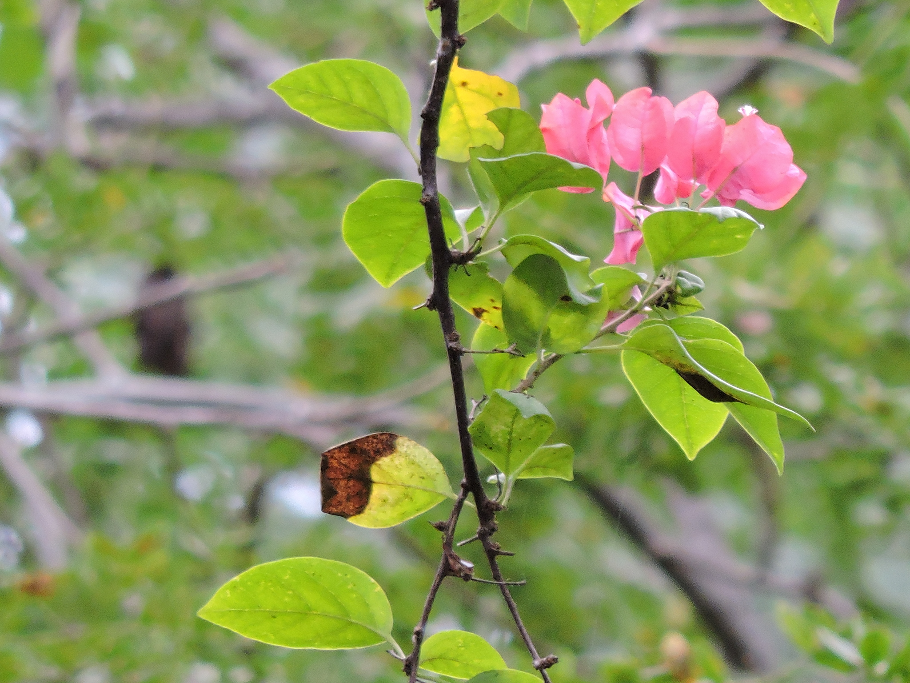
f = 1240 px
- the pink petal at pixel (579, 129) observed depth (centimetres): 44.0
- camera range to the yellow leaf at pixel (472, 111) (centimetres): 43.9
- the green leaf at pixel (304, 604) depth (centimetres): 41.8
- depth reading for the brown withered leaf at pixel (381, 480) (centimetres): 41.9
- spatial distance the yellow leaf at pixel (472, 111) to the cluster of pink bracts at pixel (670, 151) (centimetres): 7.1
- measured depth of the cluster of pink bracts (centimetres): 43.9
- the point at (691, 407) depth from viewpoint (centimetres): 45.1
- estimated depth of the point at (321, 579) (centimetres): 41.6
